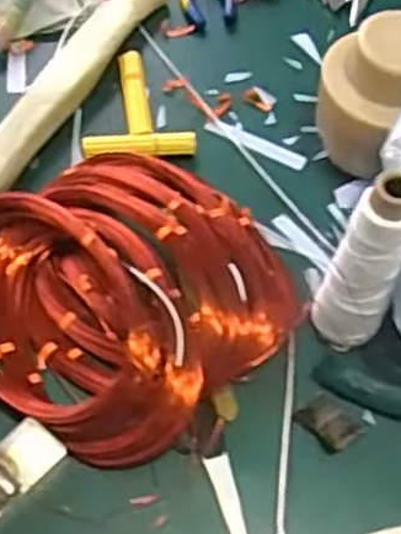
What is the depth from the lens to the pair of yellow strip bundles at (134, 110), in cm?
78.0
